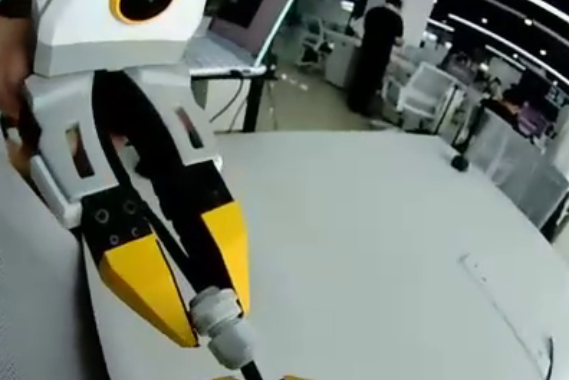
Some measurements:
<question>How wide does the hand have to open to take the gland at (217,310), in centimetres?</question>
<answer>1.8 cm</answer>
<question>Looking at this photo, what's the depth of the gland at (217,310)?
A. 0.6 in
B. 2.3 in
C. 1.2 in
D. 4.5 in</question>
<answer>D.</answer>
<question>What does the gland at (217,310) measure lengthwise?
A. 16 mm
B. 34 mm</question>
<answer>B.</answer>
